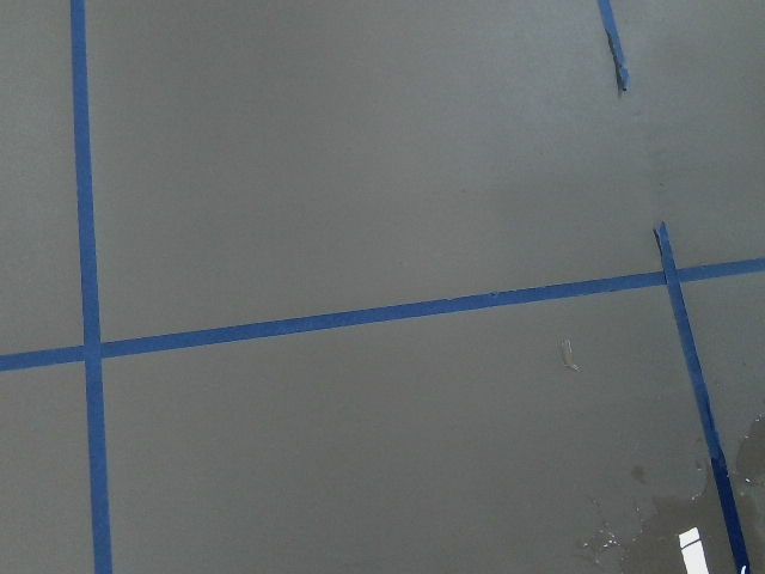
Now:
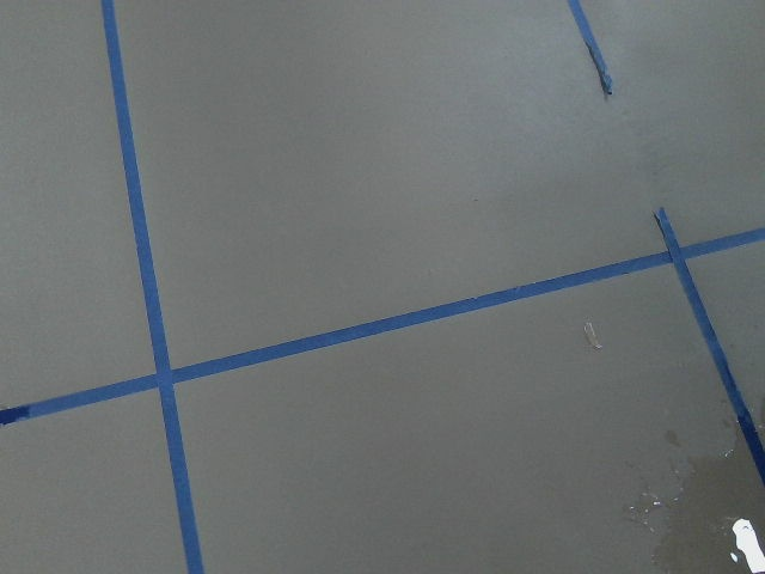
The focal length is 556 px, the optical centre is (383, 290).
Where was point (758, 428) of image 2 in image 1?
[731, 473]
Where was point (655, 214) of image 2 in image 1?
[655, 229]
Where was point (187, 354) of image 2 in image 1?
[120, 328]
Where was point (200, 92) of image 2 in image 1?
[168, 32]
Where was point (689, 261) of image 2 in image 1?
[684, 285]
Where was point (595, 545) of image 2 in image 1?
out of view
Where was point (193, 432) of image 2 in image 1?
[117, 414]
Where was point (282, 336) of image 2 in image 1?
[229, 318]
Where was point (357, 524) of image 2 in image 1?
[288, 533]
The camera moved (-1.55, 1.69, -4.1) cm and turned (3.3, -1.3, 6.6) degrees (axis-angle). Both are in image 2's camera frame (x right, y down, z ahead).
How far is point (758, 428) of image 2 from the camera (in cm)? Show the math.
Match in image 1: (731, 473)
Lens distortion: small
Without the rotation = (731, 473) rotated by (-3.3, 1.3, -6.6) degrees = (777, 468)
Disparity in y = 468 - 428 = 40 px
Pixels from centre = 468 - 290 = 178 px
Depth = (focal length * move down - pixels from centre * move ahead) / disparity = (556 * 1.69 - 178 * (-4.1)) / 40 = (939.64 - (-729.8)) / 40 = 1669.44 / 40 = 41.7 cm
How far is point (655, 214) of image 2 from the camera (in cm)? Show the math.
Match in image 1: (655, 229)
Lens distortion: small
Without the rotation = (655, 229) rotated by (-3.3, 1.3, -6.6) degrees = (662, 229)
Disparity in y = 229 - 214 = 15 px
Pixels from centre = 229 - 290 = -61 px
Depth = (focal length * move down - pixels from centre * move ahead) / disparity = (556 * 1.69 - (-61) * (-4.1)) / 15 = (939.64 - 250.1) / 15 = 689.54 / 15 = 46.0 cm
